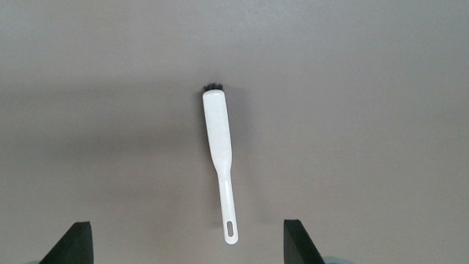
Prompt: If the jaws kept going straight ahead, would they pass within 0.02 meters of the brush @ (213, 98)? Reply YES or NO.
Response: NO

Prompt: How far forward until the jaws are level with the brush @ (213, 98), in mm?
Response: 409 millimeters along the approach axis.

